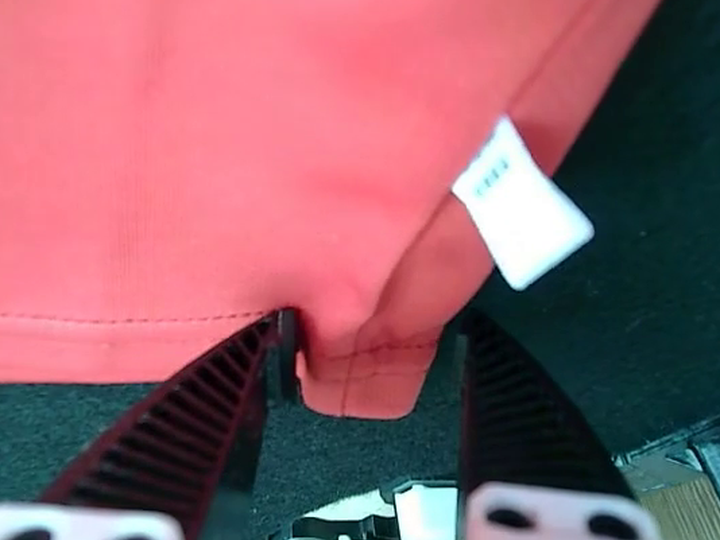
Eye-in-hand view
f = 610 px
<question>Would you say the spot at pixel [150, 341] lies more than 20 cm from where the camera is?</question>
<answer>no</answer>
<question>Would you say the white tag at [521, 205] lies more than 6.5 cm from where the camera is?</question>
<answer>yes</answer>
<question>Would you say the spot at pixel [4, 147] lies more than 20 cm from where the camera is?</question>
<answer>no</answer>
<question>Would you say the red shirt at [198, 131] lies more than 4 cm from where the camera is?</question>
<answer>yes</answer>
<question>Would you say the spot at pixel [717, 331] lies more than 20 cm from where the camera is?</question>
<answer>no</answer>
